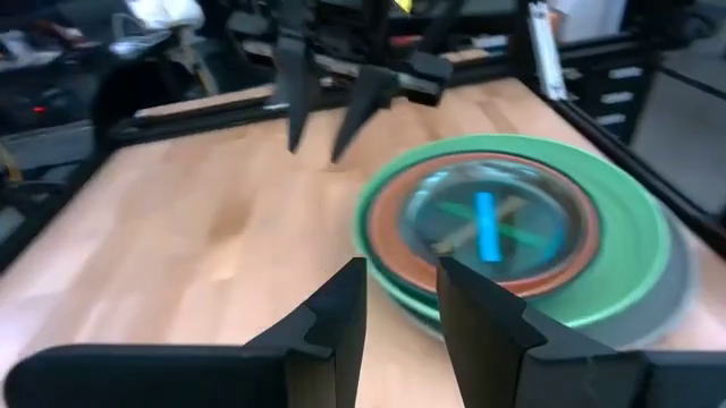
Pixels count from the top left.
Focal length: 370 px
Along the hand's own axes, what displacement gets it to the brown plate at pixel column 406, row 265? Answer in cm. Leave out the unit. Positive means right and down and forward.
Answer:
(+2.2, +9.2, +17.2)
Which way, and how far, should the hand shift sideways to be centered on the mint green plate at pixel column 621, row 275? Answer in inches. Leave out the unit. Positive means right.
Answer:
+7.2
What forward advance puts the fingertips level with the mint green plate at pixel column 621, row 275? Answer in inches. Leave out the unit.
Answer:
5.8
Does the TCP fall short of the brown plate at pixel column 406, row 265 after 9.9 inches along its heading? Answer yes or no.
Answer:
no
